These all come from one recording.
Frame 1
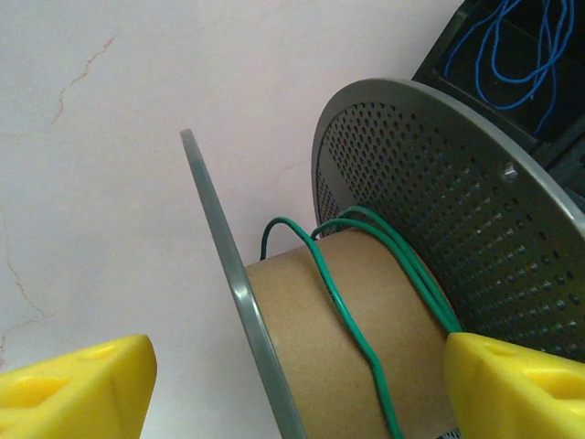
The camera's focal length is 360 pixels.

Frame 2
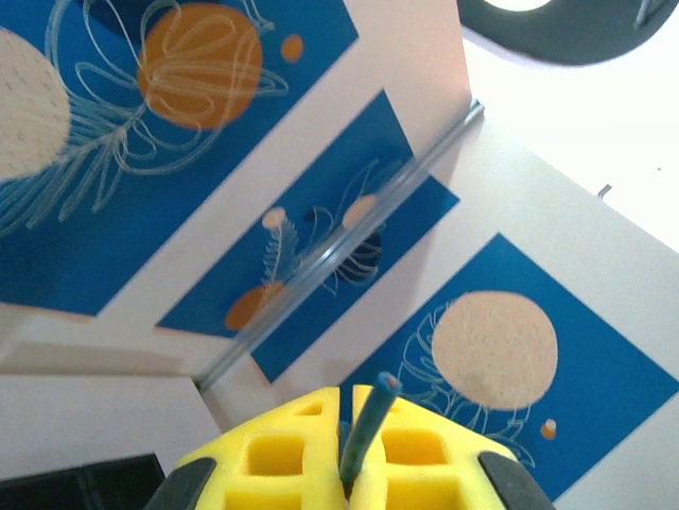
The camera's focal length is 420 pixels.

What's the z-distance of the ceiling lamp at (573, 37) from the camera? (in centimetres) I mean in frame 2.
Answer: 187.8
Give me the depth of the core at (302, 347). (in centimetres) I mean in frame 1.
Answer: 10.8
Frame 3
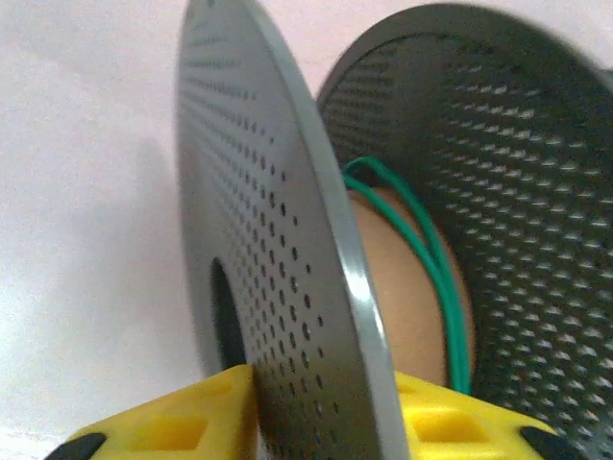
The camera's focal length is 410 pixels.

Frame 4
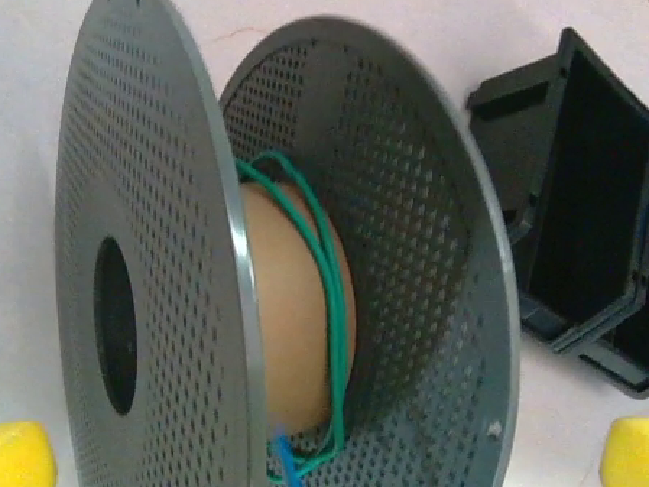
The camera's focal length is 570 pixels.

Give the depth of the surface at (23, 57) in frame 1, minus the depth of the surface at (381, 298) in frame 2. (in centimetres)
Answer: -65.3
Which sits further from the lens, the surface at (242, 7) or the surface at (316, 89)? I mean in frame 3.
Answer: surface at (316, 89)
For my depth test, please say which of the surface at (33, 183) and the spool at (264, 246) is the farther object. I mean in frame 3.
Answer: surface at (33, 183)
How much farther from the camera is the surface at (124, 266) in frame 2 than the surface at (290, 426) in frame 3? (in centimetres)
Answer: 57.0
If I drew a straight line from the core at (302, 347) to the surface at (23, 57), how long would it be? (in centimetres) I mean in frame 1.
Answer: 34.1
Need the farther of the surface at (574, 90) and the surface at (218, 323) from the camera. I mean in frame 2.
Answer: surface at (574, 90)
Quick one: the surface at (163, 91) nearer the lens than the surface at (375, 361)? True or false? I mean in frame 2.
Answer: true
